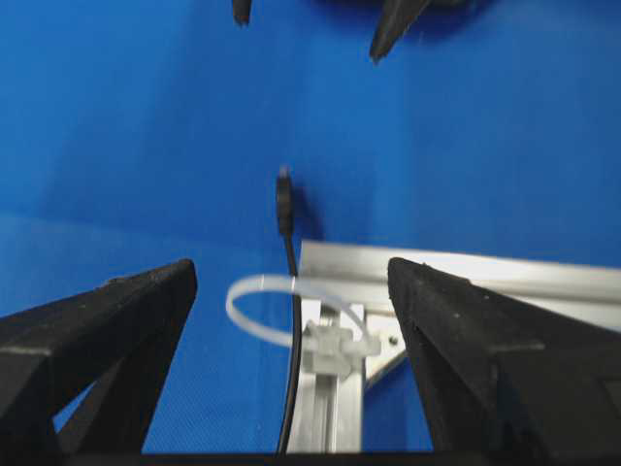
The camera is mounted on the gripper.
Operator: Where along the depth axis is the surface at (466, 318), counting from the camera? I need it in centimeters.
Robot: I'd estimate 9.9 centimeters.
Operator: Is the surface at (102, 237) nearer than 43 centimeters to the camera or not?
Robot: Yes.
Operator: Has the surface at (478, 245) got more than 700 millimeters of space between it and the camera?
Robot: No.
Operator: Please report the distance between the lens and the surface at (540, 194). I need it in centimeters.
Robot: It's about 33.8 centimeters away.
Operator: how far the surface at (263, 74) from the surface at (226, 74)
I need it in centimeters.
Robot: Roughly 2.2 centimeters in a straight line.
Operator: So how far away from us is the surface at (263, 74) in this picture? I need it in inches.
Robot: The surface at (263, 74) sits about 14.7 inches away.
